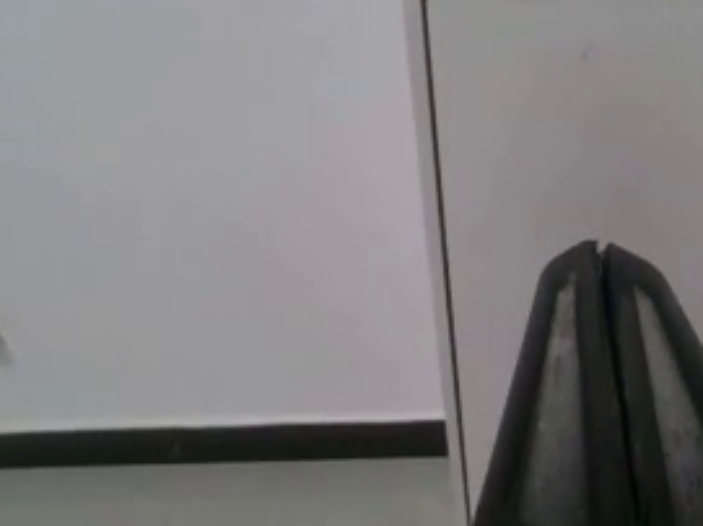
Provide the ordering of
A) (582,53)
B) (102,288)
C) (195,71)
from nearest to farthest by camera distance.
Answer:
(582,53) → (195,71) → (102,288)

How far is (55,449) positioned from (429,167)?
0.841 m

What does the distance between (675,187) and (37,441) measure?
0.918 metres

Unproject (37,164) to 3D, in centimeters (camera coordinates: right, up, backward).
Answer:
(-28.4, 9.0, -88.2)

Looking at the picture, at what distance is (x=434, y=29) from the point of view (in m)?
0.435

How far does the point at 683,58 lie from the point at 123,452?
3.015ft

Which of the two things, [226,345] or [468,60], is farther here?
[226,345]

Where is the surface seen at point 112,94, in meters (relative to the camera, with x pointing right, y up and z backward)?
(-0.203, 0.147, -0.822)

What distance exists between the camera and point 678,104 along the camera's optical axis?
449 millimetres

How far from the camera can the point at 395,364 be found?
101.4 centimetres

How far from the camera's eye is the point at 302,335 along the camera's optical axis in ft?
3.269

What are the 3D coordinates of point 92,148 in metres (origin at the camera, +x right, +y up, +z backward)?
(-0.232, 0.104, -0.862)

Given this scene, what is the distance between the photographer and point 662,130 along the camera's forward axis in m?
0.459

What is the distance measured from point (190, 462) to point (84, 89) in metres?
0.524

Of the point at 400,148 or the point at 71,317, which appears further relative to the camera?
the point at 71,317

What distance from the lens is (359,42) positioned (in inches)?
29.68

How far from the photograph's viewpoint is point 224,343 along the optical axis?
101.5 cm

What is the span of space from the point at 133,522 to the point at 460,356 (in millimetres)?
669

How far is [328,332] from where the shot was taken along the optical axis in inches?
38.95

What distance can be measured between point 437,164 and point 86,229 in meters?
0.540

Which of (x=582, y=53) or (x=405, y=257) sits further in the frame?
(x=405, y=257)

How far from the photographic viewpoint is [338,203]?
2.845 ft

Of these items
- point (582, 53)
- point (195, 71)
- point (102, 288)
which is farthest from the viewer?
point (102, 288)
